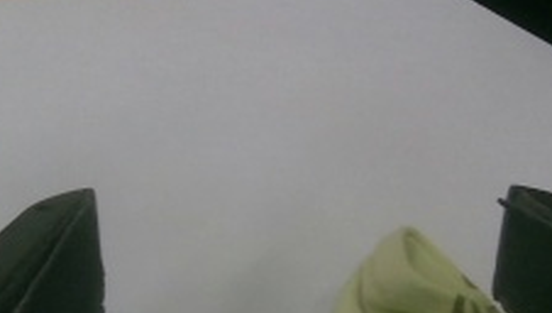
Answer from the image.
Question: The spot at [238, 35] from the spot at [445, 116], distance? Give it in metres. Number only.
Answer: 0.115

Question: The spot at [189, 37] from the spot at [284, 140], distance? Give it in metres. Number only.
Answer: 0.082

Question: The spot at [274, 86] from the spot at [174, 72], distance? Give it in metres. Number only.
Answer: 0.048

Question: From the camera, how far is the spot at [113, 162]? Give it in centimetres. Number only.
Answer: 19.6

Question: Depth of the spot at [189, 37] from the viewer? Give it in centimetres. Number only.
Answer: 27.0

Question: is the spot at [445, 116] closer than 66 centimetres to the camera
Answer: yes

